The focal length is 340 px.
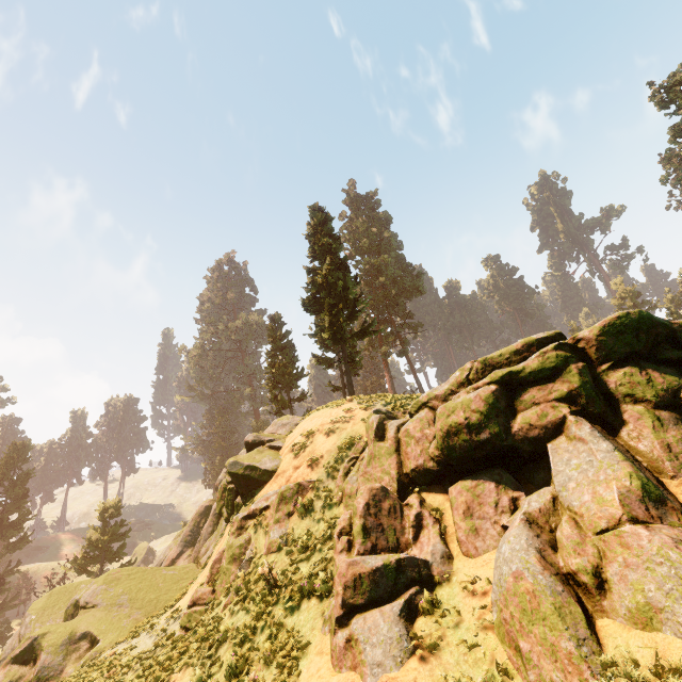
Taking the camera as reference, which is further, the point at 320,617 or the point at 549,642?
the point at 320,617

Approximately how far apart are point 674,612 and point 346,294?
21.5 m

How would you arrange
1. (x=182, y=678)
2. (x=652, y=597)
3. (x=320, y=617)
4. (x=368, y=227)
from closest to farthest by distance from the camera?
(x=652, y=597) < (x=320, y=617) < (x=182, y=678) < (x=368, y=227)

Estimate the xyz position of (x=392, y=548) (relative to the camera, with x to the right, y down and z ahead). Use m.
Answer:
(1.36, 5.47, 8.99)

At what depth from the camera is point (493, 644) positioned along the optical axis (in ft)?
19.9

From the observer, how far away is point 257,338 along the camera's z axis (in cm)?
7125

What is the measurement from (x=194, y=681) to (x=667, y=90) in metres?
47.5

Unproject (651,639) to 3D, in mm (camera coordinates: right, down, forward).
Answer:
(4135, 3979, 4539)

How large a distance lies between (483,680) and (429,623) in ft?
4.90

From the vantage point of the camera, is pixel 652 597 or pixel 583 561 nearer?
pixel 652 597

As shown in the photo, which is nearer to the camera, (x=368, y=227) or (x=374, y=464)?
(x=374, y=464)

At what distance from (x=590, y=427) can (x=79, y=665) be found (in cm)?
2214

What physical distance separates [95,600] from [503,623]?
2246 centimetres

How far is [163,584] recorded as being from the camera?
66.0ft

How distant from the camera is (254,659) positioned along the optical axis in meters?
8.88

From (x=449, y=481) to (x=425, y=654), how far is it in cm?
474

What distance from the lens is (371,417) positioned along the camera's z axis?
13977 millimetres

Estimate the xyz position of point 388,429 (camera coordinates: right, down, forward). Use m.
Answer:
(1.78, 3.34, 12.78)

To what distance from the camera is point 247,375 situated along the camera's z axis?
7319cm

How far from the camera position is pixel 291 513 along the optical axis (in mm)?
13047

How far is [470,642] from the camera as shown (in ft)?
20.4

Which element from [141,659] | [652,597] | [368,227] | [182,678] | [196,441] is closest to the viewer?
[652,597]

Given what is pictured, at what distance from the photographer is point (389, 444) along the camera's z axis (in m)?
12.2
